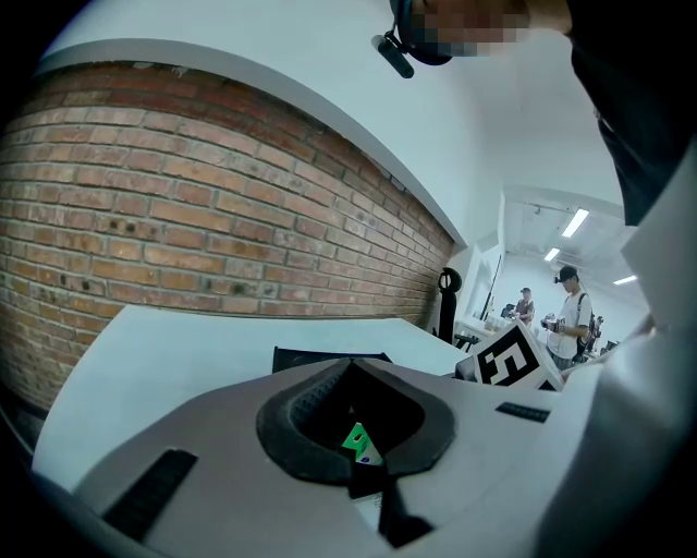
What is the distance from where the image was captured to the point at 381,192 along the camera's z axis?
68.2 cm

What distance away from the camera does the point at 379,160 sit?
0.55 m

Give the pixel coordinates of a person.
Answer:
[569, 317]

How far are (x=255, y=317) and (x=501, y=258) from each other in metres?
2.86

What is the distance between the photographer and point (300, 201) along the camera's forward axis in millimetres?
490

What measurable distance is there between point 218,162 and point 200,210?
13.8 centimetres

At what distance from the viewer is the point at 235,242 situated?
16.13 inches

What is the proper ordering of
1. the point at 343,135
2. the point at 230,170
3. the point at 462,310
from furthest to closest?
1. the point at 462,310
2. the point at 343,135
3. the point at 230,170

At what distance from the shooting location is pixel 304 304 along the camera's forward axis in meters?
0.60

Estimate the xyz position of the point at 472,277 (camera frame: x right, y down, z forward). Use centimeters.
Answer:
(117.1, -1.0, 135.2)

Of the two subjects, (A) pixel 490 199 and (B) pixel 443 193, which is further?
(A) pixel 490 199

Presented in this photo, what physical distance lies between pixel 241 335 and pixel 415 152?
88.8 centimetres

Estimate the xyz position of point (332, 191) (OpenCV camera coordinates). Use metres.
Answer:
(-0.058, -0.312, 0.547)

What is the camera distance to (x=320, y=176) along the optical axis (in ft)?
1.65

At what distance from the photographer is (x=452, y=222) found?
0.91m

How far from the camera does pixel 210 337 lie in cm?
31.6

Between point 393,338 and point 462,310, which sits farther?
point 462,310

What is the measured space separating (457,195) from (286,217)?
3.413ft
